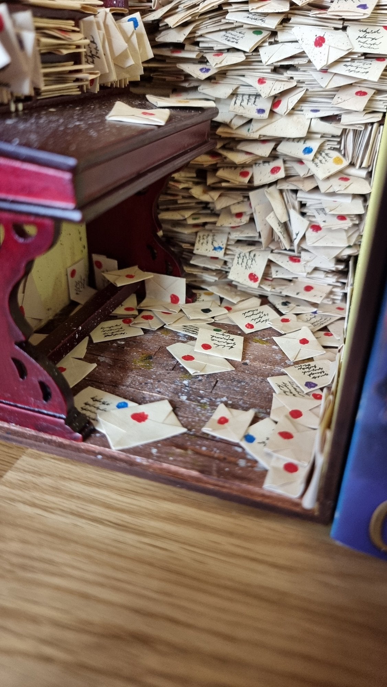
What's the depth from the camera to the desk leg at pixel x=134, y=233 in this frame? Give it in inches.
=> I'd estimate 9.1 in.
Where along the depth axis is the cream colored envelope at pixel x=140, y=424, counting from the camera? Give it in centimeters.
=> The cream colored envelope at pixel x=140, y=424 sits about 17.8 cm away.
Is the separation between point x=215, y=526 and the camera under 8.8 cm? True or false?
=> False.
